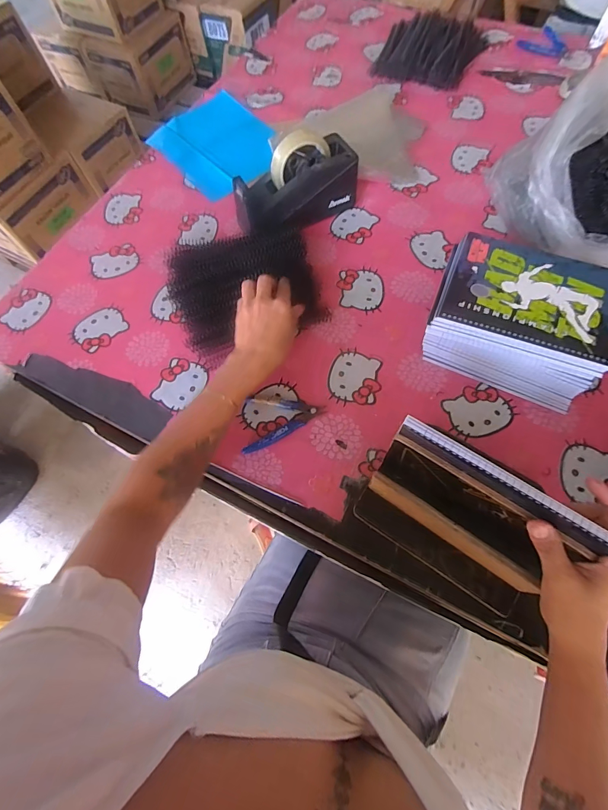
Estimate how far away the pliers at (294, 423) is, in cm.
49.7
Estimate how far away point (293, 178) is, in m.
0.56
